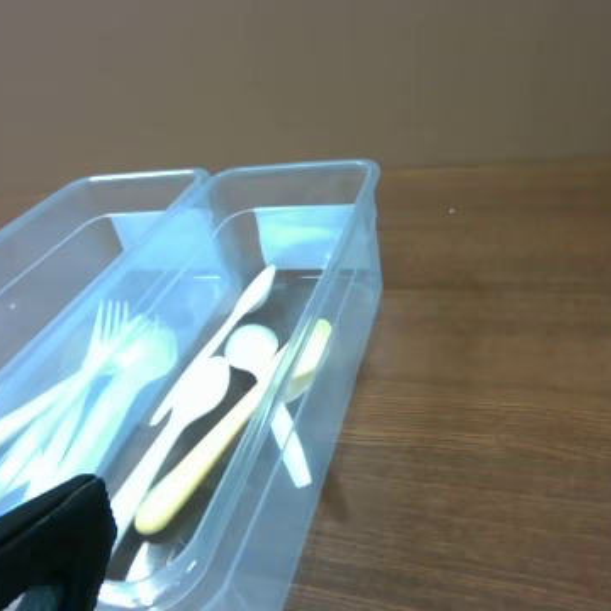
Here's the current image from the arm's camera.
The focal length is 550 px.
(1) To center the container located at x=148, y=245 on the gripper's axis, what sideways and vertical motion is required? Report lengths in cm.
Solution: left by 16.2, down by 5.1
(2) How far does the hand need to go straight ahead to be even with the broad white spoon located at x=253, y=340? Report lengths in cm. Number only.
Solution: 27.7
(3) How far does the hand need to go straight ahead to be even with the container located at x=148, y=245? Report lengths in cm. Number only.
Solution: 29.2
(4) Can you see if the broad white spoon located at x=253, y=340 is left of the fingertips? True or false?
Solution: true
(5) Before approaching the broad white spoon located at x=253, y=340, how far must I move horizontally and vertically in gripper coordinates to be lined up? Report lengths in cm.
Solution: left by 9.2, down by 11.7
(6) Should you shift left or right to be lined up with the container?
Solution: left
